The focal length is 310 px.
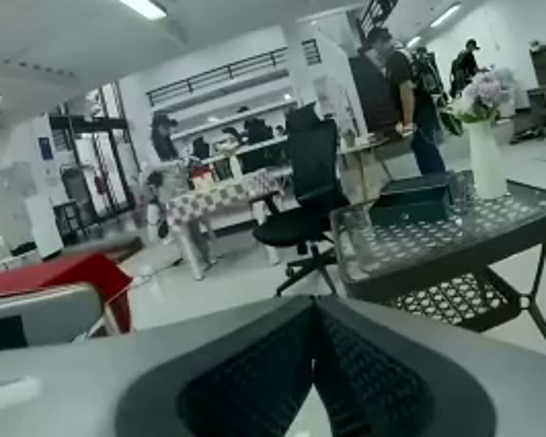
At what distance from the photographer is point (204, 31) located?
12.997 feet

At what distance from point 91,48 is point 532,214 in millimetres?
4808

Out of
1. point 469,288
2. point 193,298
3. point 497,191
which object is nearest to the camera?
point 497,191

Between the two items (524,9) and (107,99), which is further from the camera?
(107,99)

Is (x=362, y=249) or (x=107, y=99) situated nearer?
(x=362, y=249)

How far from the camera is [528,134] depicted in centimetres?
351.0

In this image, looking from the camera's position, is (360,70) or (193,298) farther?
(360,70)

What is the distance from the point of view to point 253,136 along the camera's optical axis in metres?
4.043

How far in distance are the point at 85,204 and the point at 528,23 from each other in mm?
9053

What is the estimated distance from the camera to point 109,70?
4.197 metres

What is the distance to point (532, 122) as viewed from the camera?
3595 mm

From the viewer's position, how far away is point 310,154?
2.065 meters

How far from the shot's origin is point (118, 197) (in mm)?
6595

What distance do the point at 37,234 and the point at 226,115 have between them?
3.963 metres

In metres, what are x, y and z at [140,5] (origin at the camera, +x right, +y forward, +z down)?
(-1.275, 2.322, -1.853)

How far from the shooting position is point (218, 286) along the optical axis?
8.704 ft

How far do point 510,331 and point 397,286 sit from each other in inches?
36.00

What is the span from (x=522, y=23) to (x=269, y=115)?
412.0 cm

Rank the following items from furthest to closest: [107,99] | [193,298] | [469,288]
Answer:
[107,99] → [193,298] → [469,288]

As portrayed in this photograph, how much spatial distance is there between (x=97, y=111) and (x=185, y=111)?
3.425m

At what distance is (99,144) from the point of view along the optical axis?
627.8cm

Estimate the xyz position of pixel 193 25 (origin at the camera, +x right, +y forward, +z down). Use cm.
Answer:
(-119.1, 378.7, -262.9)

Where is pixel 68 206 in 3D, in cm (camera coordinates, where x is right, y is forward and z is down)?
(-428.6, 611.5, -10.7)
